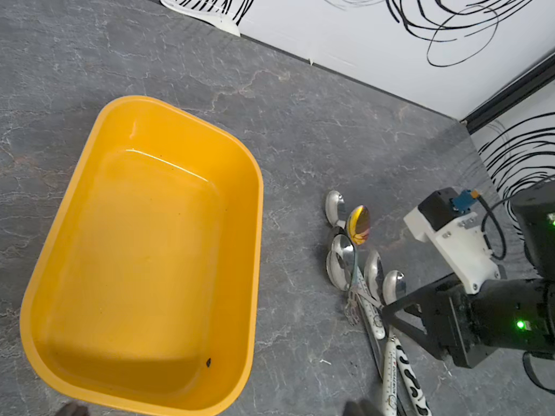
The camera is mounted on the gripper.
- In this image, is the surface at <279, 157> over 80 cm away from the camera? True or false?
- false
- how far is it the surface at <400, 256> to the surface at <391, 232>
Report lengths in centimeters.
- 3.4 cm
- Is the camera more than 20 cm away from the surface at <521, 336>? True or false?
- true
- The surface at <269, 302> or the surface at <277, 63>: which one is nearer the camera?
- the surface at <269, 302>
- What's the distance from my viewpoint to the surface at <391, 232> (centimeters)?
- 56.0 cm
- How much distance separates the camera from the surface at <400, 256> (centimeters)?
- 54.6 cm
